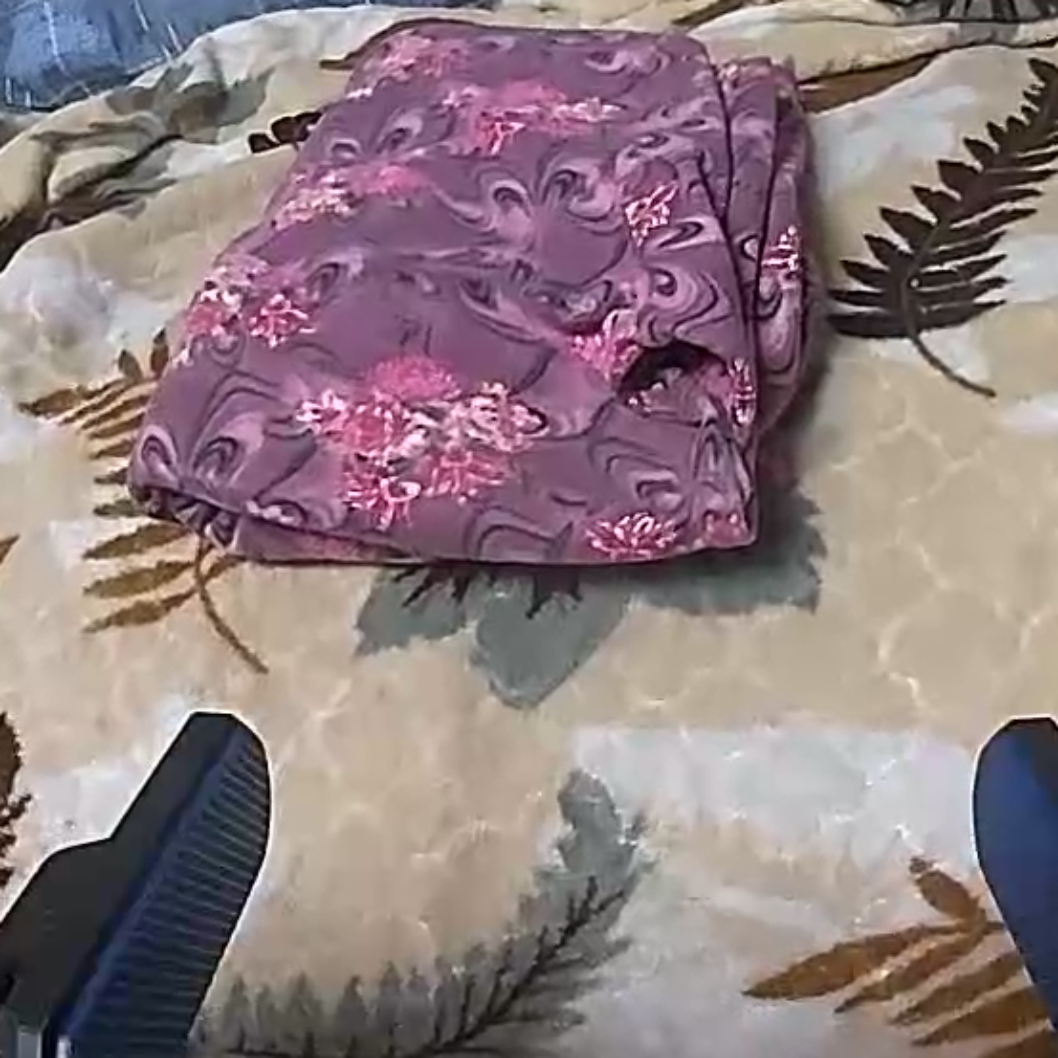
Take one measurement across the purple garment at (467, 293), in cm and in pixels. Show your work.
Physical span ≈ 20.3 cm
Endpoints: (201, 283), (809, 308)
Span in the image = √((809 − 201)² + (308 − 283)²) = 609 px
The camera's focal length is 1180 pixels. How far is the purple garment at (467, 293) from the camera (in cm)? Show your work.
Depth = focal length × physical span ÷ span in the image = 1180 × 20.3 ÷ 609 = 39.3 cm
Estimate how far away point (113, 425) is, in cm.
45.9
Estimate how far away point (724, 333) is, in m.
0.327
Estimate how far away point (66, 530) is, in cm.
42.5
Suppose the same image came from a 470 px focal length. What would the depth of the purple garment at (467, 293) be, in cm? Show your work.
Depth = focal length × physical span ÷ span in the image = 470 × 20.3 ÷ 609 = 15.7 cm
